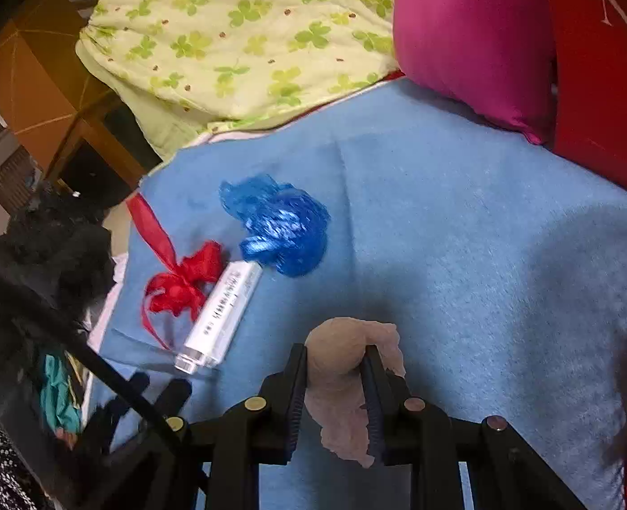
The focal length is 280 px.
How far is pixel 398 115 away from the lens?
347 millimetres

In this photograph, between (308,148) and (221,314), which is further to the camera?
(308,148)

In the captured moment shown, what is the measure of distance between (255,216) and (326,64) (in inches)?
22.45

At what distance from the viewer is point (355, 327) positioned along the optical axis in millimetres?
120

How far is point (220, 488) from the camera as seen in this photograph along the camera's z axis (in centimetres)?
4.2

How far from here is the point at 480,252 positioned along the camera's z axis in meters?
0.170

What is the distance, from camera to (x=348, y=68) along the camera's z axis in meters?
0.555

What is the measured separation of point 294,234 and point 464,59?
0.278m

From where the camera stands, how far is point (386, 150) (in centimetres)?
29.9

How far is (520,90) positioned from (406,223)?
0.656ft

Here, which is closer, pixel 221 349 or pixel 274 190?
pixel 221 349

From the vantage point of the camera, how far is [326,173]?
32.3 cm

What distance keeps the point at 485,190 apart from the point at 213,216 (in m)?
0.359

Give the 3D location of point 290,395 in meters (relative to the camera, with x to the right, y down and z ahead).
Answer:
(-0.008, 0.048, 0.084)

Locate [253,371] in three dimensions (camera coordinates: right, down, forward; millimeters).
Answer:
(-49, 92, 199)

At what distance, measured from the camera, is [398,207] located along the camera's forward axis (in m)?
0.233

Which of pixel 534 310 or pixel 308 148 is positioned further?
pixel 308 148

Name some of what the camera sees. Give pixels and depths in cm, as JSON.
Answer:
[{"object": "crumpled whitish tissue", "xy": [340, 393], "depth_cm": 11.4}, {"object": "bow", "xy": [183, 281], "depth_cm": 28.7}]
